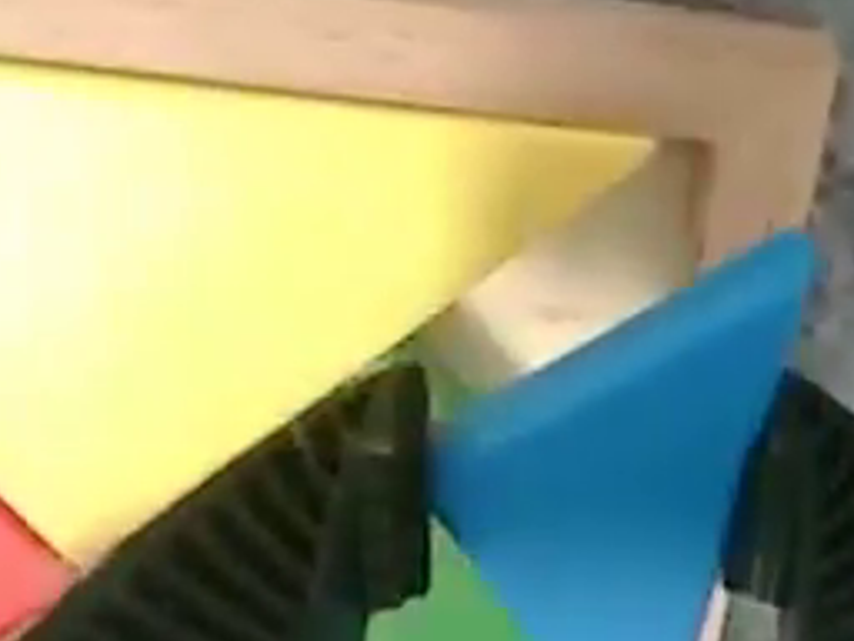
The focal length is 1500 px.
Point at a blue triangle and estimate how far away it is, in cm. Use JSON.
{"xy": [612, 485], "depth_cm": 11.8}
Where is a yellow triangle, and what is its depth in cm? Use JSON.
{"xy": [98, 248], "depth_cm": 13.3}
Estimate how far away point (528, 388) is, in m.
0.118
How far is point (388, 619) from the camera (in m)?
0.146
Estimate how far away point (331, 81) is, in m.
0.128
